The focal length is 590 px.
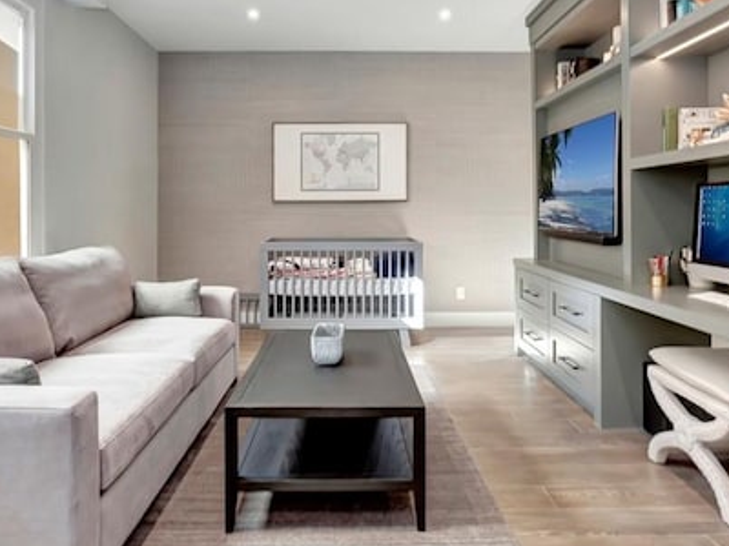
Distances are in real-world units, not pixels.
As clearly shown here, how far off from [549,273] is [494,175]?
2.29 metres

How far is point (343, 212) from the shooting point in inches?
230

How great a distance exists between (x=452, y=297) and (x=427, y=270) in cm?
37

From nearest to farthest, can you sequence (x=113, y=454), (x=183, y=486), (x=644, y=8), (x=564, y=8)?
(x=113, y=454) < (x=183, y=486) < (x=644, y=8) < (x=564, y=8)

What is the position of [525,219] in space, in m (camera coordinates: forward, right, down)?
(5.90, 1.61, -0.54)

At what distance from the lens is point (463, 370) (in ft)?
13.9

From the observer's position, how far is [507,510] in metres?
2.19

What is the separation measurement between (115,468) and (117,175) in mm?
3589

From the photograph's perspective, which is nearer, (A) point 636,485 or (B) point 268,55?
(A) point 636,485

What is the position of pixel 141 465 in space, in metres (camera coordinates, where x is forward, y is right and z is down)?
(1.99, -0.75, 0.64)

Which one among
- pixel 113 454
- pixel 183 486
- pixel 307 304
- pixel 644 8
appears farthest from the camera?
pixel 307 304

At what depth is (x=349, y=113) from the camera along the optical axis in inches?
229

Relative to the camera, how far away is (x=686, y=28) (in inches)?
101

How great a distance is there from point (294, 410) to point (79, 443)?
0.70 meters

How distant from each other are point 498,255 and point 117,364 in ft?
13.8

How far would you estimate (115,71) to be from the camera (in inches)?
186

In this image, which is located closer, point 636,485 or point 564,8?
point 636,485

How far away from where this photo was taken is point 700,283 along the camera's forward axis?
9.58 feet

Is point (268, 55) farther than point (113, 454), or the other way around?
point (268, 55)

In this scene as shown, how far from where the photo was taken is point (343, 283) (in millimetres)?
5090

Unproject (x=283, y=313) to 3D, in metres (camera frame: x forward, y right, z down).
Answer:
(5.12, -0.70, 0.35)

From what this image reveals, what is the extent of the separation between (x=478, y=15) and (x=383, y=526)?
159 inches

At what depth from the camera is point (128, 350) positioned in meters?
2.82
